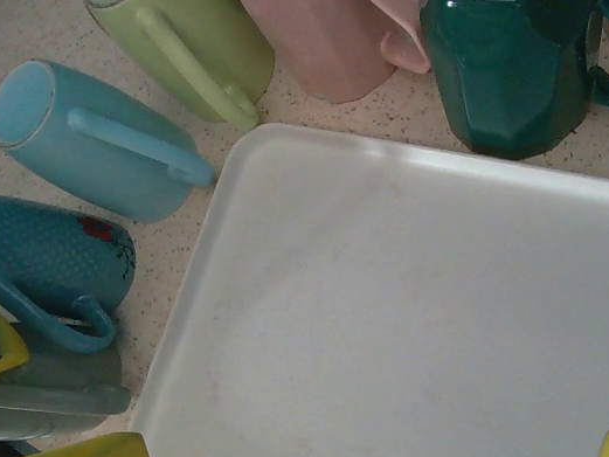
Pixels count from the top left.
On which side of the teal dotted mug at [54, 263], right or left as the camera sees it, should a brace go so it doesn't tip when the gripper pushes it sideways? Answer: left
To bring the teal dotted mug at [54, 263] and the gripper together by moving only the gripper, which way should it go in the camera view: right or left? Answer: left
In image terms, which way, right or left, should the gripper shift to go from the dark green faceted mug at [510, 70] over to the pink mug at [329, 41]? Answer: left
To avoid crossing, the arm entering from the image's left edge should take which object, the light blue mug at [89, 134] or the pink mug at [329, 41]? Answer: the light blue mug
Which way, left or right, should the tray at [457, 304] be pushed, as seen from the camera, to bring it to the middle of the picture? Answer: left
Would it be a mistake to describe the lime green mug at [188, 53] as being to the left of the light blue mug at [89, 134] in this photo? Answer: yes
